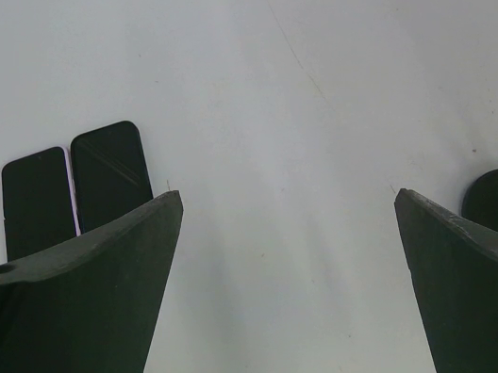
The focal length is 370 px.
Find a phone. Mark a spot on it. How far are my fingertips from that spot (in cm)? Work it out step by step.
Where the fingertips would meet: pixel (289, 203), depth ~ 14.9 cm
Phone: pixel (107, 155), depth ~ 40.9 cm
Forward = object depth - fingertip depth = 40.9 - 14.9 = 26.0 cm
Right of the fingertips ~ -20.6 cm
Down from the fingertips ~ -2.2 cm
Straight-line distance = sqrt(forward**2 + right**2 + down**2) = sqrt(26.0**2 + (-20.6)**2 + (-2.2)**2) = 33.2 cm
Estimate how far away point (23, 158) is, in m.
0.406
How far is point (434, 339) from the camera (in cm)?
11.3
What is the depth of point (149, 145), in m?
0.426
